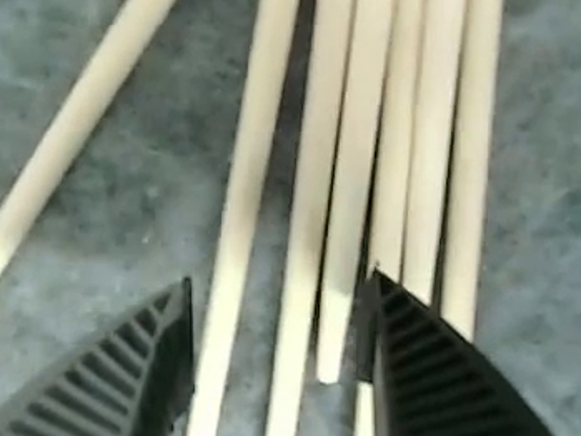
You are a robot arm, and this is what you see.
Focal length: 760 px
Q: The spot at (x=99, y=17) — depth? Answer in a sentence.
A: Along the camera's viewing axis, the spot at (x=99, y=17) is 11.0 cm out.
Q: how far away is the spot at (x=325, y=138) from the camera in this shot
Answer in a sentence.
A: From the lens, the spot at (x=325, y=138) is about 11.8 cm away.
Q: Please verify whether the lens is less than 5 cm from the spot at (x=475, y=117).
A: No.
Q: please estimate depth for the spot at (x=37, y=30)
Answer in a sentence.
A: As far as I can tell, the spot at (x=37, y=30) is 11.0 cm from the camera.
Q: Depth to the spot at (x=412, y=348), please. Answer in a sentence.
A: From where the picture was taken, the spot at (x=412, y=348) is about 10.6 cm away.
Q: Roughly how far is the spot at (x=37, y=30) from the spot at (x=412, y=348) in the actual scene? Answer in a sentence.
A: The Euclidean distance from the spot at (x=37, y=30) to the spot at (x=412, y=348) measures 7.1 cm.
